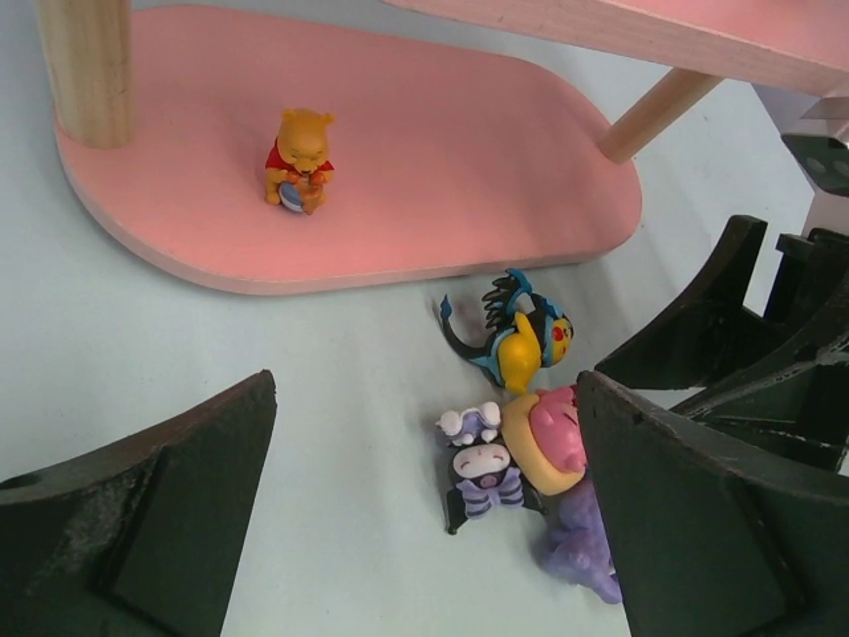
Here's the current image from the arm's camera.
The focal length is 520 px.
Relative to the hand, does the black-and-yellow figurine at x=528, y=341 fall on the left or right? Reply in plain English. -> Measured against the claw, the black-and-yellow figurine at x=528, y=341 lies right.
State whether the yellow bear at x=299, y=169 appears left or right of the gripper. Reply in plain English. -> The side of the gripper that the yellow bear at x=299, y=169 is on is the left.
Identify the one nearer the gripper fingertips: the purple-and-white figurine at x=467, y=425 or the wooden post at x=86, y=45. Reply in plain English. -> Of the two candidates, the purple-and-white figurine at x=467, y=425 and the wooden post at x=86, y=45, the one nearest the TCP is the purple-and-white figurine.
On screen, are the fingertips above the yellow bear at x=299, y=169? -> No.
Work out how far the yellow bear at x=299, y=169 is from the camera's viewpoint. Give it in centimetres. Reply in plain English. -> The depth of the yellow bear at x=299, y=169 is 23.9 cm.
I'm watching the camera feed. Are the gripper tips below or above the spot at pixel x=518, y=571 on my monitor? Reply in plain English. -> The gripper tips appear above the spot at pixel x=518, y=571 in the image.
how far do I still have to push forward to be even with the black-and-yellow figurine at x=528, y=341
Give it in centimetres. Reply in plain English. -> The approach depth from the fingertips to the black-and-yellow figurine at x=528, y=341 is about 9.6 cm.
